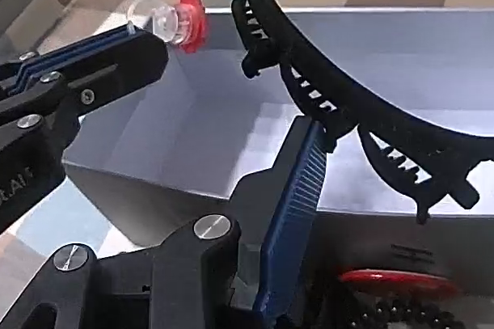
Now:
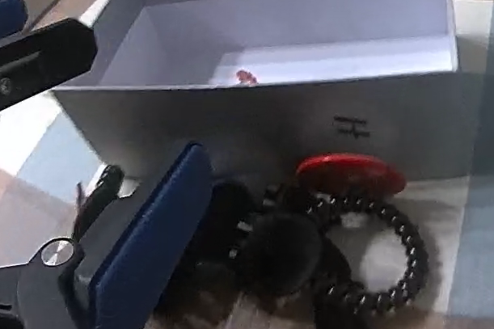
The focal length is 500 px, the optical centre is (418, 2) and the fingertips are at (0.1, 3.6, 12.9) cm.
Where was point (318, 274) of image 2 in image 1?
out of view
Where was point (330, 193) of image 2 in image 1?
[376, 297]
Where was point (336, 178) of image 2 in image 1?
[387, 287]
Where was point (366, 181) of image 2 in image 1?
[419, 291]
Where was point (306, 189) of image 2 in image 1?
[349, 292]
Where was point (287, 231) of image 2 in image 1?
out of view
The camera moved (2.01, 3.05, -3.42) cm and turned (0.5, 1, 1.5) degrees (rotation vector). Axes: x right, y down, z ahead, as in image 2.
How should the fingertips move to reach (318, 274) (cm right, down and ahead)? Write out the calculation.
Match in image 1: out of view, so can't triangulate
Estimated depth ≈ 15.4 cm
Right of the camera ≈ -3.5 cm
Down from the camera ≈ 9.5 cm
Offset = (right, down, depth) − fingertips = (-3.5, 9.5, 15.4) − (0.1, 3.6, 12.9) = (-3.6, 5.9, 2.5) cm
Between the fingers? no
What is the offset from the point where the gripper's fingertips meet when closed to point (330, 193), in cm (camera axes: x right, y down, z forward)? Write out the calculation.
Match in image 1: (376, 297)
Lens distortion: too large to triangulate
Estimated depth ≈ 18.9 cm
Right of the camera ≈ -3.6 cm
Down from the camera ≈ 7.7 cm
Offset = (right, down, depth) − fingertips = (-3.6, 7.7, 18.9) − (0.1, 3.6, 12.9) = (-3.7, 4.1, 6.0) cm
Between the fingers? no
